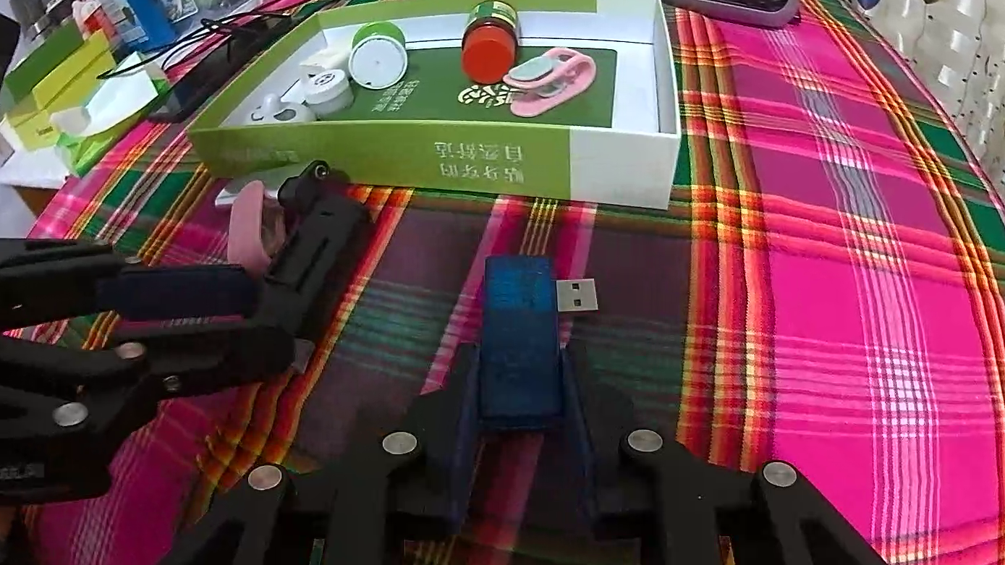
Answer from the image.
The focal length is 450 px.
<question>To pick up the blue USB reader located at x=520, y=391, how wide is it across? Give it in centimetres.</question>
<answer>2.1</answer>
